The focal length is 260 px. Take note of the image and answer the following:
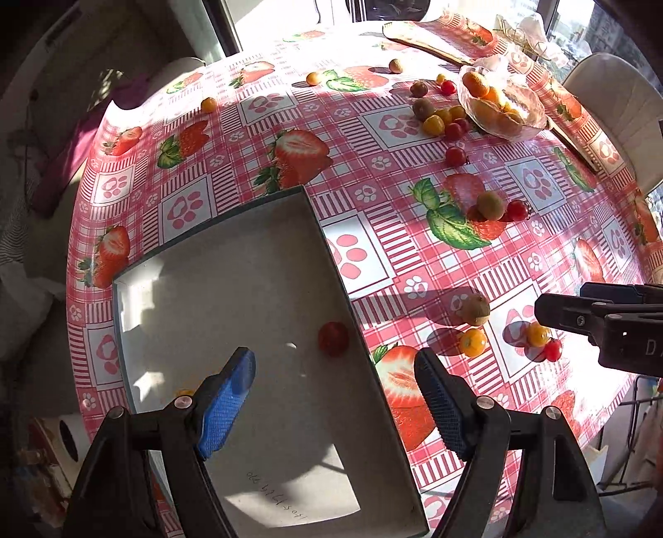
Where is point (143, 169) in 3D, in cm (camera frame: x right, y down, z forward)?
(-27.9, -16.5, 27.0)

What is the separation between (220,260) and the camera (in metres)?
0.215

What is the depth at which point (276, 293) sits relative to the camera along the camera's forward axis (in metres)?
0.202

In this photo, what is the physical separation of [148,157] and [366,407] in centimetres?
42.7

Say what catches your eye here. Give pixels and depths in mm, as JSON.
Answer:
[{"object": "red tomato", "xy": [332, 338], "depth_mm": 172}, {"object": "grey tray", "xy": [264, 256], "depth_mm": 212}]

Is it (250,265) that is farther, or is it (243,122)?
(243,122)

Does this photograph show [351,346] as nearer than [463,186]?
Yes

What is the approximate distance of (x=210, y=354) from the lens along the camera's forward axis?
0.193m

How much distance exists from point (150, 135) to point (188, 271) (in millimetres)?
303

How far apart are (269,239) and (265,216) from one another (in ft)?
0.069

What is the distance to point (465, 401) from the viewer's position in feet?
0.241

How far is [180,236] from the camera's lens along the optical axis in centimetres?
18.7

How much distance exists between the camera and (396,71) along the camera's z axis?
27.2 cm

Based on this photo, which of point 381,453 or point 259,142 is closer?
point 381,453

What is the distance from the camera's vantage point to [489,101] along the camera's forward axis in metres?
0.208

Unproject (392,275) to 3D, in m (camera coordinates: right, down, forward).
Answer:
(0.047, -0.006, 0.203)

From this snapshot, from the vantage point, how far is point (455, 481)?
152 mm

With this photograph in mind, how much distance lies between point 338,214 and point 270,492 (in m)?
0.253
